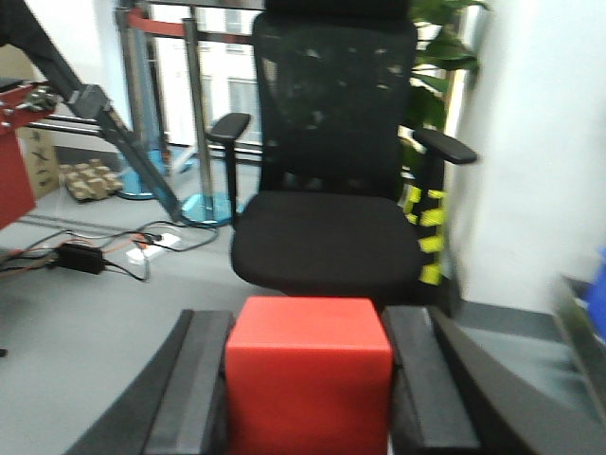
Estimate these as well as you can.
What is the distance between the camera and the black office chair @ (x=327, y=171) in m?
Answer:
approx. 1.54 m
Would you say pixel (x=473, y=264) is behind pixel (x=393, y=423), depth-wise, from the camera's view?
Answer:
yes
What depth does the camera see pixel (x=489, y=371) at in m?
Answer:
approx. 0.08 m
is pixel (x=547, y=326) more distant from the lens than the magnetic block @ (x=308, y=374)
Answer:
yes
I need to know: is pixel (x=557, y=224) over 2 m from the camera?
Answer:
no
